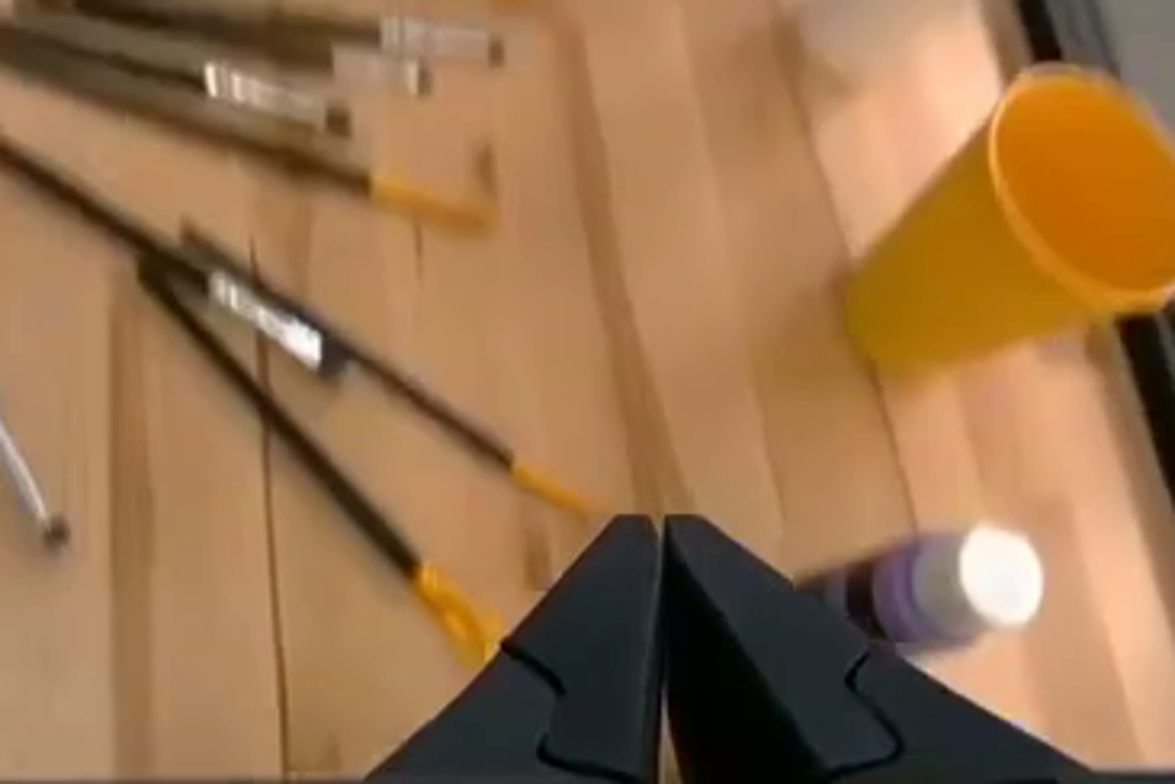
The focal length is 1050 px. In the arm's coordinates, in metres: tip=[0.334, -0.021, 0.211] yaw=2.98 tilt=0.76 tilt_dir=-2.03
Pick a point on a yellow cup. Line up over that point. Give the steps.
Yellow cup: at (977, 290)
Spot straight below the gripper: (417, 707)
Offset right in the image ≈ 0.171 m
Offset up in the image ≈ 0.132 m
Image right, in the arm's axes = (cos(yaw), sin(yaw)) = (cos(2.98), sin(2.98)) = (-0.987, 0.161)
Image up, in the arm's axes = (-sin(yaw), cos(yaw)) = (-0.161, -0.987)
Move = offset right × image right + offset up × image up = 0.171 × (-0.987, 0.161) + 0.132 × (-0.161, -0.987) = (-0.190, -0.103) m
Target = tip + move = (0.334, -0.021) + (-0.190, -0.103) = (0.144, -0.124) m
Length of the move = √((-0.190)² + (-0.103)²) = 0.216 m
Already lined up (within 0.02 m)? 0.216 ≥ 0.02, so no
